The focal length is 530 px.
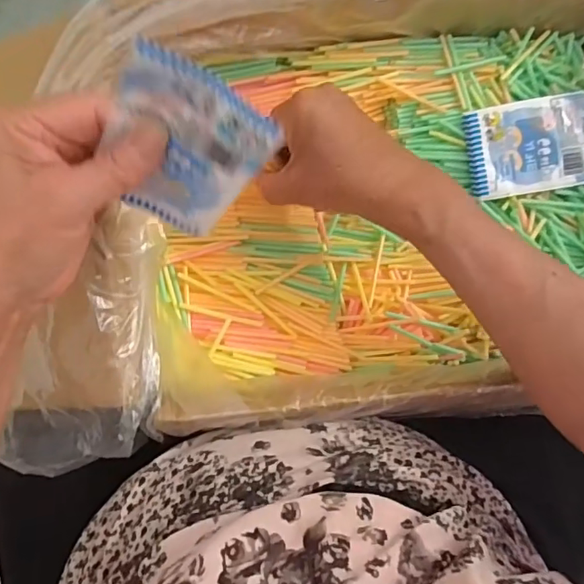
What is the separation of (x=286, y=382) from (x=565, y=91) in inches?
12.47

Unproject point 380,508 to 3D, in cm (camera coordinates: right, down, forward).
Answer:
(4.8, 11.6, 28.4)

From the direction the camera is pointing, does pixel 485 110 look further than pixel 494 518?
Yes

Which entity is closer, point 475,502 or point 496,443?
point 475,502

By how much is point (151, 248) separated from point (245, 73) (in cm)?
17.3

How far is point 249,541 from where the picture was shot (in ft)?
0.857

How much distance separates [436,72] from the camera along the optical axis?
41.5 cm

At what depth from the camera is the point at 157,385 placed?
1.053 feet

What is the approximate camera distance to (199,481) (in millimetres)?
315

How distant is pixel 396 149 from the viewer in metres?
0.315

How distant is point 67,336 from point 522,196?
1.121 feet

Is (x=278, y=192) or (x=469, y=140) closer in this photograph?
(x=278, y=192)

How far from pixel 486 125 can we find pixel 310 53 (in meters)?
0.147

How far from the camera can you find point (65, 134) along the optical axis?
0.788 feet

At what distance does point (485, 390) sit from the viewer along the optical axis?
33.6cm

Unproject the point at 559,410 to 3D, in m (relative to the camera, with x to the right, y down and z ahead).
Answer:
(0.148, 0.065, 0.291)

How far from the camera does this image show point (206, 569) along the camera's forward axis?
244 mm

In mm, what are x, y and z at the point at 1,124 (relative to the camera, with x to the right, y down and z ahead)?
(-126, -73, 230)

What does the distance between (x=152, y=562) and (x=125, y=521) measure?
0.056 meters

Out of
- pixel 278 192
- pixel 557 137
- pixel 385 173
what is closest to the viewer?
pixel 385 173

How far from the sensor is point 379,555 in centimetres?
25.2

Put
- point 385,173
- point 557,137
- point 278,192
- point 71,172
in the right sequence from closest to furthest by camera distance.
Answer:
point 71,172, point 385,173, point 278,192, point 557,137

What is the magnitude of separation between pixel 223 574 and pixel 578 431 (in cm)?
20.1
